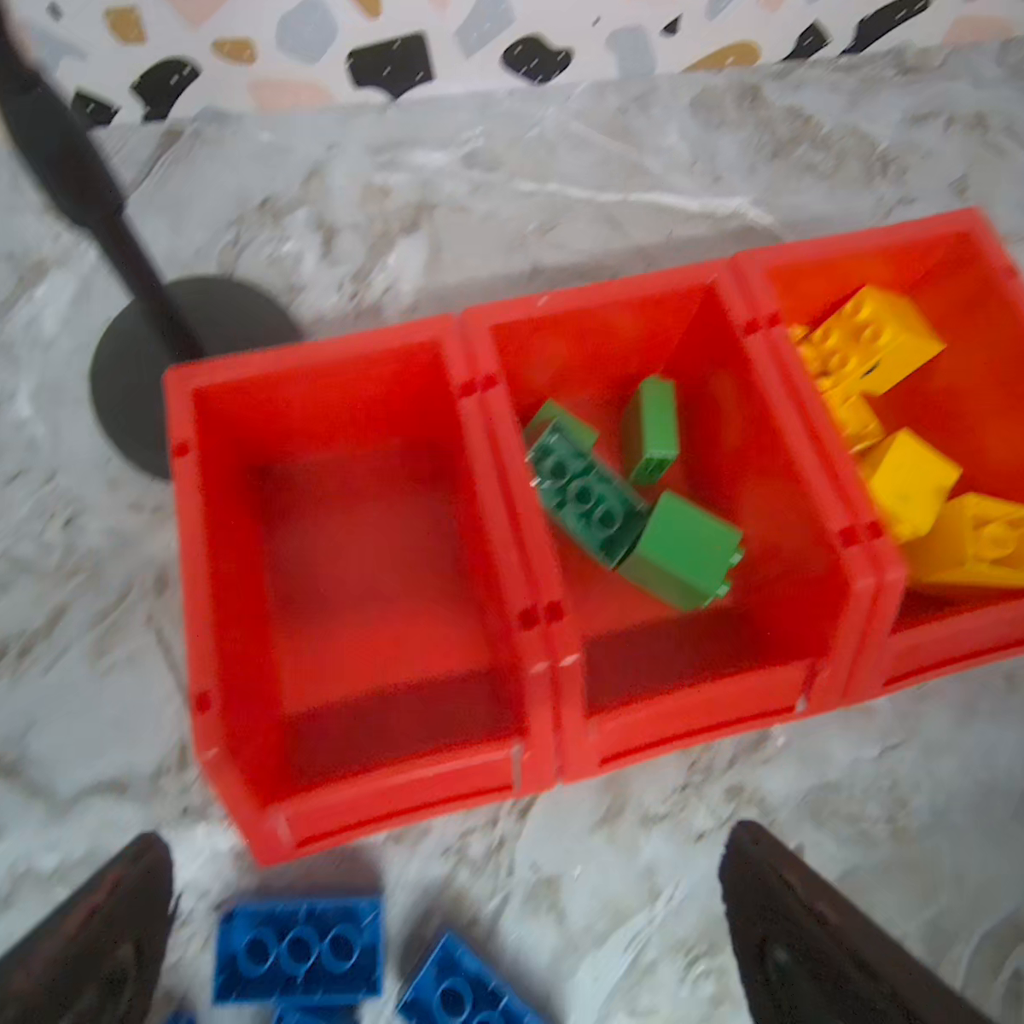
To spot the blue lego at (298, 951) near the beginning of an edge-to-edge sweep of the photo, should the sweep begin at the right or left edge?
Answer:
Left
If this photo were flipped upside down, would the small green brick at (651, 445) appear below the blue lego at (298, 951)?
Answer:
Yes
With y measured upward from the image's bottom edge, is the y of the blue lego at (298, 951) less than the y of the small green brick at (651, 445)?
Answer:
Yes
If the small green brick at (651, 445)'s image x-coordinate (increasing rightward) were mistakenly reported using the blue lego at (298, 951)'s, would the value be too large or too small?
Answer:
Too small
